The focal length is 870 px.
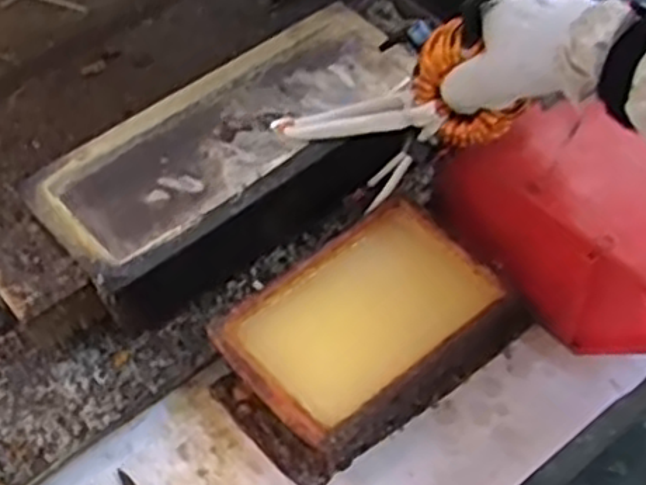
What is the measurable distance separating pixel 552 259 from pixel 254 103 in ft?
0.95

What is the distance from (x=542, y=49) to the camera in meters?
0.53

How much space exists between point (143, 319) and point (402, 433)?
229 millimetres

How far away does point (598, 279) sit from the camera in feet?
2.02

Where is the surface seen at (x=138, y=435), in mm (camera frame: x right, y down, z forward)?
(-140, 149, 658)

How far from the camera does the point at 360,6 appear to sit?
0.84m

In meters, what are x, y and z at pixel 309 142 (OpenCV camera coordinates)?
(-0.009, -0.079, 0.720)

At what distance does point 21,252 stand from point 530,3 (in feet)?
1.35

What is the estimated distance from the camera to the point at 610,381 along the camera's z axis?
2.184 feet

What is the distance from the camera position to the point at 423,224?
0.70m

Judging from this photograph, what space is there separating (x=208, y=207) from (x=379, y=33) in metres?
0.24

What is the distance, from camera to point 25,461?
2.121ft

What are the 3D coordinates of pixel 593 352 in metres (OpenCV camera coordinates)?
(0.215, 0.087, 0.671)

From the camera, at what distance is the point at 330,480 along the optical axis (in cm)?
62.6

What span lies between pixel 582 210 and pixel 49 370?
1.419ft

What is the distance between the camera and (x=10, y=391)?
686 mm

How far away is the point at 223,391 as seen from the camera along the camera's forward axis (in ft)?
2.20
